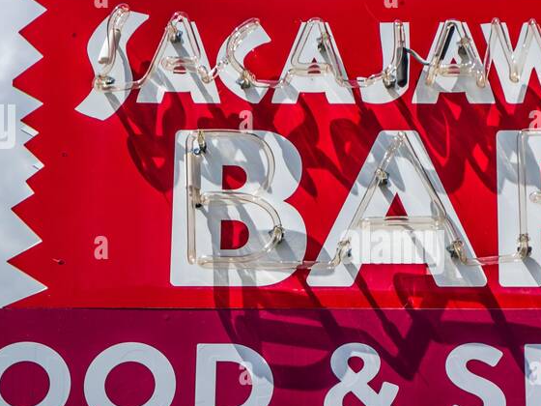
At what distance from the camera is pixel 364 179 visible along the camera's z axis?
7.68m

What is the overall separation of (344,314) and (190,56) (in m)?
2.08

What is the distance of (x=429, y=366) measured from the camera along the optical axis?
6250 mm

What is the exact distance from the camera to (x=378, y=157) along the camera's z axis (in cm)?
772

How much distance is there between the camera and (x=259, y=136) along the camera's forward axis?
25.5 ft

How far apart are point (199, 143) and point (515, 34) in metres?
1.74

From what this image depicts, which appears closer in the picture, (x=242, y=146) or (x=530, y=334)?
(x=530, y=334)

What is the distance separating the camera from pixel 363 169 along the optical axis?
25.3 ft

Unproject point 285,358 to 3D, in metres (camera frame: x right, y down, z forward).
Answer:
(0.06, 0.65, 6.37)

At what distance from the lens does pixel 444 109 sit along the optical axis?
7.76 m

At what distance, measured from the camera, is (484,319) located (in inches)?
250

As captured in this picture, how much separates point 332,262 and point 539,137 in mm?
1262

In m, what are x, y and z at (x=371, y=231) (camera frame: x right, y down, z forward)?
(0.50, 0.14, 7.43)

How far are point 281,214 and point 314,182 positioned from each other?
243 mm

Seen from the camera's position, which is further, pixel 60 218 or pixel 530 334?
pixel 60 218

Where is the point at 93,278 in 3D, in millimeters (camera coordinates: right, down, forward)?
(-870, 375, 7515)

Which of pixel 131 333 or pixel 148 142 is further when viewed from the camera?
pixel 148 142

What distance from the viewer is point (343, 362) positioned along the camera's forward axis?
20.6 feet

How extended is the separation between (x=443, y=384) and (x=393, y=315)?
0.39 metres

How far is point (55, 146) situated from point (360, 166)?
5.10 feet

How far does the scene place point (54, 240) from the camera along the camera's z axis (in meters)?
7.59
